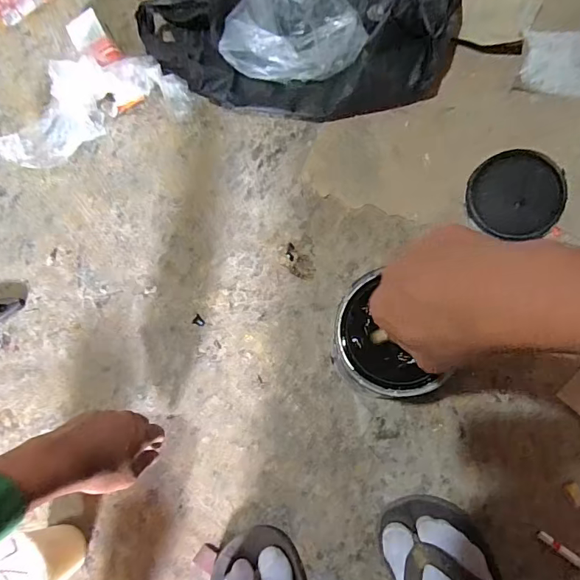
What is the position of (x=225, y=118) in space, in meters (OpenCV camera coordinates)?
(-0.079, -0.200, 0.585)

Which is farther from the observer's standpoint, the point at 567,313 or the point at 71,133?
the point at 71,133

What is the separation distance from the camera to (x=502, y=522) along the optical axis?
0.436 m

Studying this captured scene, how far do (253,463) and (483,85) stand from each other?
50.3cm

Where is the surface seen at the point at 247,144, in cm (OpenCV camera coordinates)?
(-5.3, -16.8, 57.5)

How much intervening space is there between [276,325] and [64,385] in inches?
10.46

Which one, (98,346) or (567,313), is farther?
(98,346)

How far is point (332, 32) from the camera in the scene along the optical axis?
0.582 m

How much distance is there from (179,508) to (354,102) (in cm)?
49.4

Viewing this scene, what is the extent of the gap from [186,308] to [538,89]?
0.466m

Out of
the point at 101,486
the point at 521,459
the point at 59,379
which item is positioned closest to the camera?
the point at 101,486

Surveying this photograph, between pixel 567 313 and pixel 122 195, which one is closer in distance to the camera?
pixel 567 313

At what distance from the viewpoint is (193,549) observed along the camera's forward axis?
1.477 ft

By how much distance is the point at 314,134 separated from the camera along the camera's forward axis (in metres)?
0.569

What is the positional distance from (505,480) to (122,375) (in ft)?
1.453

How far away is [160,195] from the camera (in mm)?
570

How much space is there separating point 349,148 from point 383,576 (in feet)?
1.580

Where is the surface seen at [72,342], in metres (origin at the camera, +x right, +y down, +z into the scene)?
(-0.263, 0.065, 0.529)

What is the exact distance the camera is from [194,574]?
0.443 m

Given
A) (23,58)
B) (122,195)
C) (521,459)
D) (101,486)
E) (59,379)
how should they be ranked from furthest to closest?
1. (23,58)
2. (122,195)
3. (59,379)
4. (521,459)
5. (101,486)

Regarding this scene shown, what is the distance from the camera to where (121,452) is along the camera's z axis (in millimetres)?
362

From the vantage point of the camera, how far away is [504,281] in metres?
0.214

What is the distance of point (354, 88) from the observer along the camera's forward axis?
53.9cm
